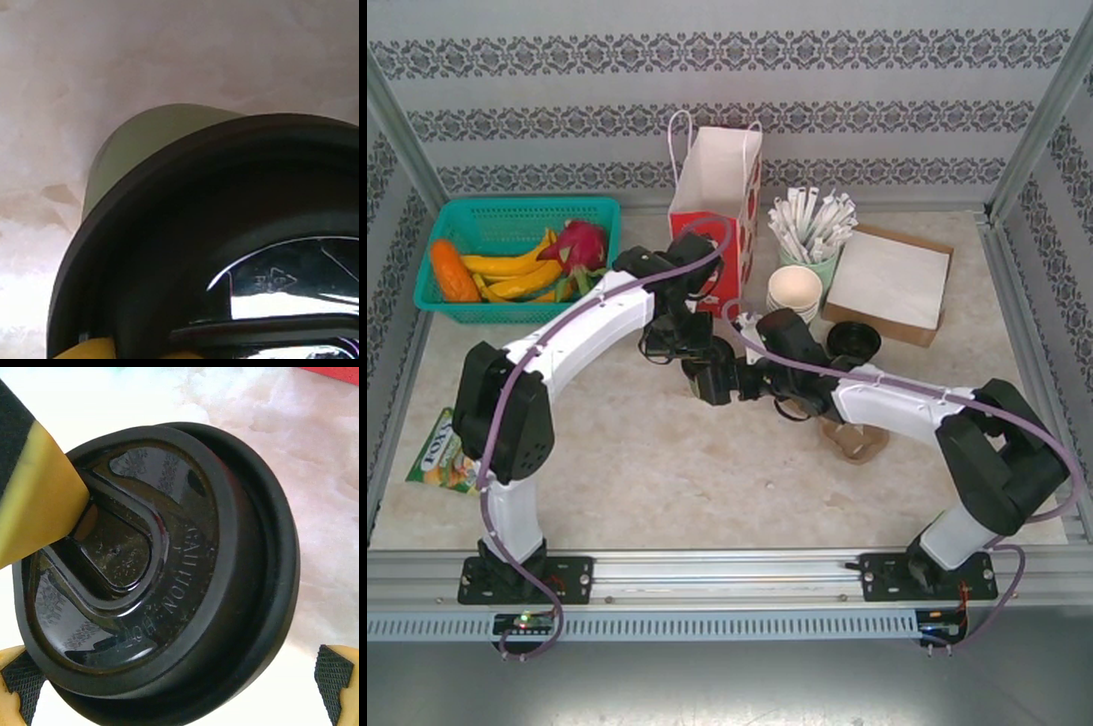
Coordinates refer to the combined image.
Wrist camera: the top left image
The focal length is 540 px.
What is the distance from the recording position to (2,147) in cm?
18.9

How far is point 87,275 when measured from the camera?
0.095 metres

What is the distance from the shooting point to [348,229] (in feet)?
0.288

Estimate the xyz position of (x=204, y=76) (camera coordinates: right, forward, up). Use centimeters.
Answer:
(0.9, 19.7, 3.8)

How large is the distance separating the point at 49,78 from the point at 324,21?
0.102m

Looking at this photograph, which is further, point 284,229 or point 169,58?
point 169,58

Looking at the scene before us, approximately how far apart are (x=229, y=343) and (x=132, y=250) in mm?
23

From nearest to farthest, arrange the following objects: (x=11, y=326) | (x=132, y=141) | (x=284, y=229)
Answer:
(x=284, y=229) < (x=132, y=141) < (x=11, y=326)

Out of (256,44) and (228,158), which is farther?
(256,44)

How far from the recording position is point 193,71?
0.196m

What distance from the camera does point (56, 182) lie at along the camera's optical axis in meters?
0.197

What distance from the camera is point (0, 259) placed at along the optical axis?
0.201m

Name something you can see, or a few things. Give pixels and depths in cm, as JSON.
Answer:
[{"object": "takeout coffee", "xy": [290, 283], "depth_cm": 9.3}]

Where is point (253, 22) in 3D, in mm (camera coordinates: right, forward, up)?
(26, 195, 57)

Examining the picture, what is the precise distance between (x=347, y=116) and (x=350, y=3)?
4.2cm

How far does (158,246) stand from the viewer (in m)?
0.088

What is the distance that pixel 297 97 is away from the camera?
0.207 m
